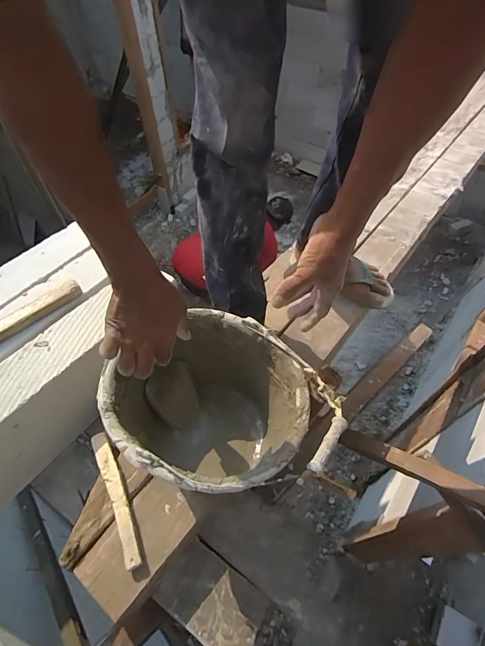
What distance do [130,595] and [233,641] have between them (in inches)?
7.12

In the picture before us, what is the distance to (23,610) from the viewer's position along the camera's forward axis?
4.218 ft

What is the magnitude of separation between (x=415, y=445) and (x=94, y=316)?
1618 mm

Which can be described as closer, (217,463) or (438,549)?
(217,463)

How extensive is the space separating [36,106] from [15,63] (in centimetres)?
3.4

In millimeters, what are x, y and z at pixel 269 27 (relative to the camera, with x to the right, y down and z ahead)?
(32, -354, 438)

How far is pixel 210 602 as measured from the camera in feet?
1.996

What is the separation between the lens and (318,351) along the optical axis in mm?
816

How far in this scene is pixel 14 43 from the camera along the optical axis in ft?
1.013

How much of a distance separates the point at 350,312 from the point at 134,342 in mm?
581

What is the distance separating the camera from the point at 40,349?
2.184ft

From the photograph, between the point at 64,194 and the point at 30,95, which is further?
the point at 64,194

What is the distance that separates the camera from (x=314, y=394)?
1.739 ft

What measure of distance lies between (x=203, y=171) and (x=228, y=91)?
127mm

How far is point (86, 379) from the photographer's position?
0.684 meters

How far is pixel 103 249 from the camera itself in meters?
0.430

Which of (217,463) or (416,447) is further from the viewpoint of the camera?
(416,447)

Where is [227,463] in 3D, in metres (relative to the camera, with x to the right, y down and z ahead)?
(-0.027, 0.251, 0.653)

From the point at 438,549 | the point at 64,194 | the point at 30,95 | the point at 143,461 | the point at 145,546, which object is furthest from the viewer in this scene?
the point at 438,549

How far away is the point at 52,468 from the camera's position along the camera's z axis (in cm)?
73.0

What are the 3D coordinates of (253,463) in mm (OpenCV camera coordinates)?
(20, 247, 645)

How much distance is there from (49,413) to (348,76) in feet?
2.418

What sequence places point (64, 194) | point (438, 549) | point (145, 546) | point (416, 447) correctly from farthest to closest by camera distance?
1. point (416, 447)
2. point (438, 549)
3. point (145, 546)
4. point (64, 194)
